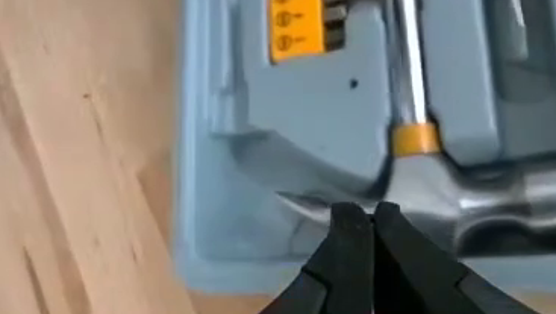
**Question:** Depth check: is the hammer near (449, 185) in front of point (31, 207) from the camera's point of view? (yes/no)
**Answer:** yes

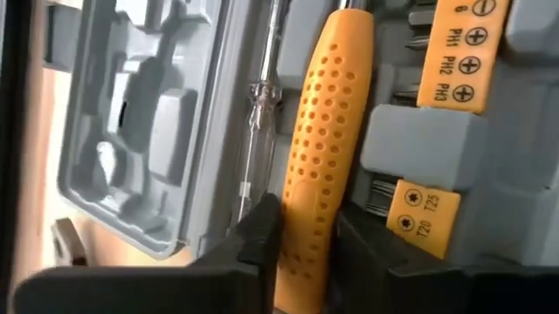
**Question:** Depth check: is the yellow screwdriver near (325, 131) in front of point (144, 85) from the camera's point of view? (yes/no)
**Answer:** yes

